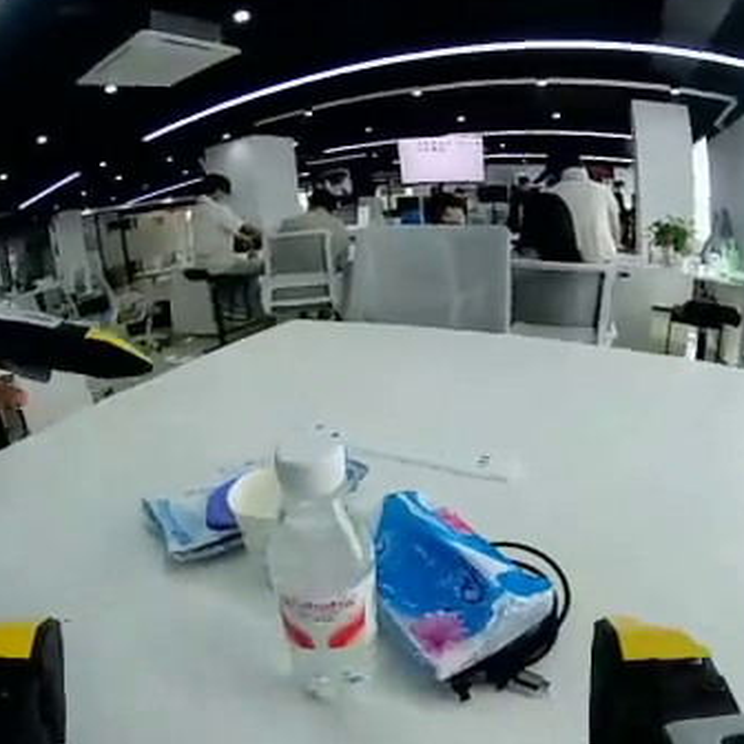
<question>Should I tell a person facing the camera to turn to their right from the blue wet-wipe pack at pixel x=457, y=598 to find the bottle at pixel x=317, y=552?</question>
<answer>yes</answer>
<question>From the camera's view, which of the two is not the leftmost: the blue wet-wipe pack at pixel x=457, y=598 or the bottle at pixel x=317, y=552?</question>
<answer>the blue wet-wipe pack</answer>
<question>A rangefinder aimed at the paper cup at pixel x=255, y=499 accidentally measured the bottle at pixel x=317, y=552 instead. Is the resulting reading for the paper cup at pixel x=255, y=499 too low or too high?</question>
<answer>too low</answer>
